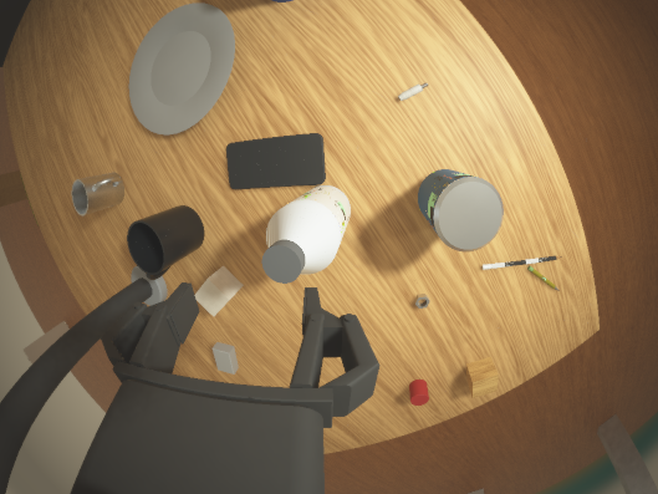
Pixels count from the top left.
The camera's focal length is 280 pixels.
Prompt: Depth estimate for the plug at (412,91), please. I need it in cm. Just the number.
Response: 28.8

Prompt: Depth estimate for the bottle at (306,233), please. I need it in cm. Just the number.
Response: 21.8

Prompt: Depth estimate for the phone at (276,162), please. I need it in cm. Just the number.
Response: 34.8

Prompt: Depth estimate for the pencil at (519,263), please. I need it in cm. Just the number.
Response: 34.0

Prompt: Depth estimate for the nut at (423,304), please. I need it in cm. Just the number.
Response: 38.8

